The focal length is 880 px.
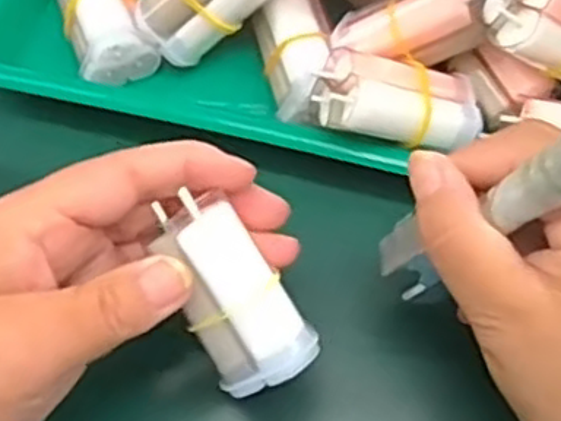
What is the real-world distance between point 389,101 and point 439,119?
3.0cm

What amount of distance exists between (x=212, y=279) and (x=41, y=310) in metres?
0.054

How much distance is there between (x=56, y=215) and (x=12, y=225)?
14mm

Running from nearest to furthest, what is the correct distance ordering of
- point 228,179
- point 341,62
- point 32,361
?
point 32,361 → point 228,179 → point 341,62

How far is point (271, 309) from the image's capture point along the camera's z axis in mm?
292

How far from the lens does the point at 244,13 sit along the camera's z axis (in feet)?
1.310

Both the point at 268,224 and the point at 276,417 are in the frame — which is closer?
the point at 268,224

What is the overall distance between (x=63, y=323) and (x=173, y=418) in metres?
0.131

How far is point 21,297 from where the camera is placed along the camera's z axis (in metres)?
0.270

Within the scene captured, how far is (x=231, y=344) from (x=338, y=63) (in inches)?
5.27

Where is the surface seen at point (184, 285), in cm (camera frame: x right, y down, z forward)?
(-3.0, 2.4, 28.6)

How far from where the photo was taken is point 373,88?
13.93 inches

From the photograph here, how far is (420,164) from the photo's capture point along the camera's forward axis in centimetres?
28.8

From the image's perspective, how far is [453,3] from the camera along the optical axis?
0.359 meters

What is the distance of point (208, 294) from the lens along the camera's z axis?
289 mm

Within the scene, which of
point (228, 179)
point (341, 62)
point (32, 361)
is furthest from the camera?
point (341, 62)

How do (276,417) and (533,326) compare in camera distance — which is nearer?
(533,326)

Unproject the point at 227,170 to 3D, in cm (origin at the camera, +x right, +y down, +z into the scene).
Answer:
(-1.7, -1.4, 29.8)

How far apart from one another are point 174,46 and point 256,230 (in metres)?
0.129

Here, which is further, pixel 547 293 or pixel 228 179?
pixel 228 179

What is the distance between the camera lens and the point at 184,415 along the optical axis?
38.8 cm

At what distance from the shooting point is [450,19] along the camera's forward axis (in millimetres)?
361

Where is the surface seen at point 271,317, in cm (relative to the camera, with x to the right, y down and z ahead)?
(-0.3, 3.5, 29.2)
